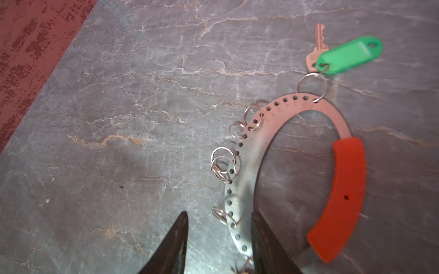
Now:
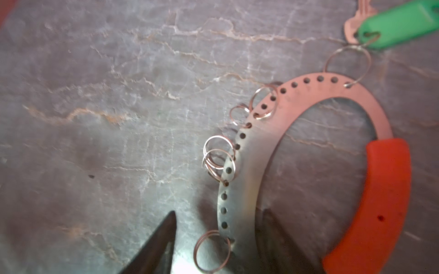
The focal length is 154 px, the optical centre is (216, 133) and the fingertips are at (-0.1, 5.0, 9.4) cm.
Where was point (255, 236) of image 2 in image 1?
[252, 223]
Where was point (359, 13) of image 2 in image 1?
[316, 49]
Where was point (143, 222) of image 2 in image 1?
[162, 220]
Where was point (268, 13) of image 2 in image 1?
[250, 54]
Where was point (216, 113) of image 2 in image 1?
[215, 132]
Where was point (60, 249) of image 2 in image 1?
[98, 247]
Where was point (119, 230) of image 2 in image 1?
[143, 228]
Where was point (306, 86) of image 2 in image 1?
[285, 104]
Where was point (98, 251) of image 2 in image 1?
[127, 246]
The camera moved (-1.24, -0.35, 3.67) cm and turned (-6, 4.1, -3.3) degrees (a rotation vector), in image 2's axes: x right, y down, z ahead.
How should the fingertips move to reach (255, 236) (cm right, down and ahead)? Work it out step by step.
Same point in image 1: (252, 223)
Lens distortion: small
Without the rotation = (252, 223) rotated by (6, -4.1, 3.3) degrees = (235, 203)
Disparity in y = 203 − 236 = -33 px
Pixels from centre = 203 − 133 = 70 px
Depth = (focal length × move down − pixels from centre × move ahead) ÷ disparity = (154 × (-0.35) − 70 × 3.67) ÷ (-33) = (-53.9 − 256.9) ÷ (-33) = -310.8 ÷ (-33) = 9.4 cm
Right of the camera ≈ 2.4 cm
Down from the camera ≈ 6.0 cm
Offset = (right, down, depth) − fingertips = (2.4, 6.0, 9.4) − (-0.1, 5.0, 9.4) = (2.5, 1.0, 0.0) cm
Is that point where the fingertips would close? maybe
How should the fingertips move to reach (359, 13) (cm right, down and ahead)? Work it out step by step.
Same point in image 1: (316, 49)
Lens distortion: small
Without the rotation = (316, 49) rotated by (6, -4.1, 3.3) degrees = (312, 37)
Disparity in x = 312 − 359 = -47 px
Pixels from centre = 312 − 216 = 96 px
Depth = (focal length × move right − pixels from centre × move ahead) ÷ disparity = (154 × (-1.24) − 96 × 3.67) ÷ (-47) = (-190.96 − 352.32) ÷ (-47) = -543.28 ÷ (-47) = 11.6 cm
Right of the camera ≈ 10.8 cm
Down from the camera ≈ -8.5 cm
Offset = (right, down, depth) − fingertips = (10.8, -8.5, 11.6) − (-0.1, 5.0, 9.4) = (10.9, -13.5, 2.2) cm
Is that point where the fingertips would close? no
